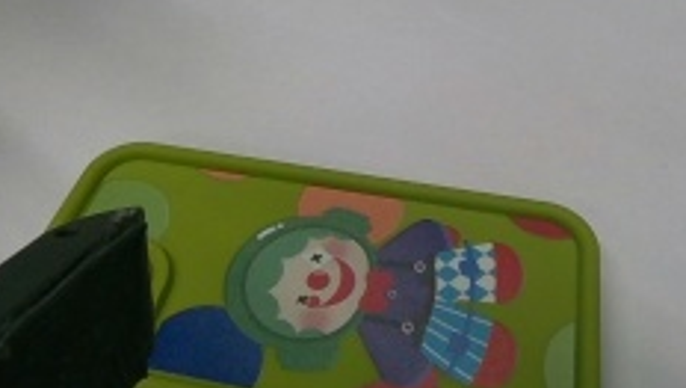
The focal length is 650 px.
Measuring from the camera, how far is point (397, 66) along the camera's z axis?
0.239 m

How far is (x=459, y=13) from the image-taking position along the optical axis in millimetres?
257

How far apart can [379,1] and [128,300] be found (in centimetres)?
20.9

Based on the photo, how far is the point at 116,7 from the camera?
27.1 cm

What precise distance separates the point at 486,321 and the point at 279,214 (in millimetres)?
65

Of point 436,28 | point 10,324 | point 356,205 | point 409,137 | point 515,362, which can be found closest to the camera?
point 10,324

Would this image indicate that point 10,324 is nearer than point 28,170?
Yes

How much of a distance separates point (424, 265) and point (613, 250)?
0.190ft

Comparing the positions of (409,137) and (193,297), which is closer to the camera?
(193,297)

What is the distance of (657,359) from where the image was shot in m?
0.160

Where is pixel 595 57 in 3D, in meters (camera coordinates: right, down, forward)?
(0.096, -0.052, 0.236)

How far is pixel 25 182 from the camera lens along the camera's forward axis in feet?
0.703

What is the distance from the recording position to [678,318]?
0.167 metres

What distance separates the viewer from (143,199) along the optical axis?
19.2 cm

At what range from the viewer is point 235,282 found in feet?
0.564

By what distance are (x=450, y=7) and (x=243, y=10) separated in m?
0.085

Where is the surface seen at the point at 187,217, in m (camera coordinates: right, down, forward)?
(-0.043, 0.007, 0.187)

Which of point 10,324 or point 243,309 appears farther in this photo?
point 243,309

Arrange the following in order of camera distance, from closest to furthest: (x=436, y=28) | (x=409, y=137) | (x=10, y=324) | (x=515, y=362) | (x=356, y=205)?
(x=10, y=324), (x=515, y=362), (x=356, y=205), (x=409, y=137), (x=436, y=28)

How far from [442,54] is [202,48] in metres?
0.092

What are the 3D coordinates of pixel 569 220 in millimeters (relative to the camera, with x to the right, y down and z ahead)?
(63, 7, 176)

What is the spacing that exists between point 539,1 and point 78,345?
237mm

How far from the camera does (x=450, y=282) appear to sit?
0.167 metres
